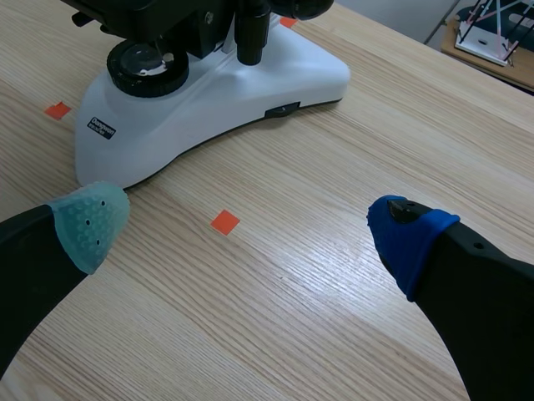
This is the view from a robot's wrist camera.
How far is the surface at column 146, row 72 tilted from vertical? 87°
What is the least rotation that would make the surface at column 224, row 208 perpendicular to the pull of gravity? 0°
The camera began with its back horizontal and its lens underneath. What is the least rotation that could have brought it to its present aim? 28°
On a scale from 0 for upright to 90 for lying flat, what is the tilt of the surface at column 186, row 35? 16°
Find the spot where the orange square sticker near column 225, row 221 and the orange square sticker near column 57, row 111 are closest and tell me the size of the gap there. 19.4 cm
